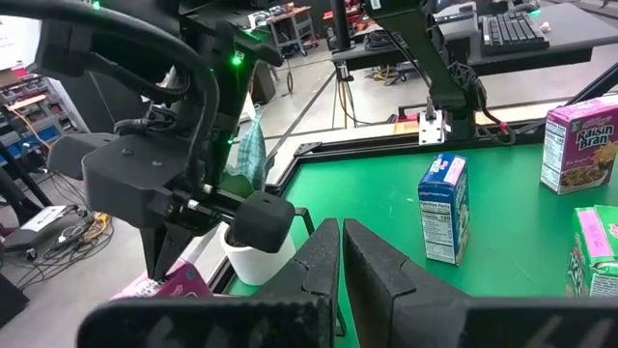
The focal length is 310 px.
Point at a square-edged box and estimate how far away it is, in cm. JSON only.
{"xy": [442, 187], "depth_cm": 35.0}
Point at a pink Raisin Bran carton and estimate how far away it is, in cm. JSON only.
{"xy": [580, 148], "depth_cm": 42.0}
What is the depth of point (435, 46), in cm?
45.8
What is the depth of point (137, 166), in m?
0.18
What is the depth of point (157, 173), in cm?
18.2
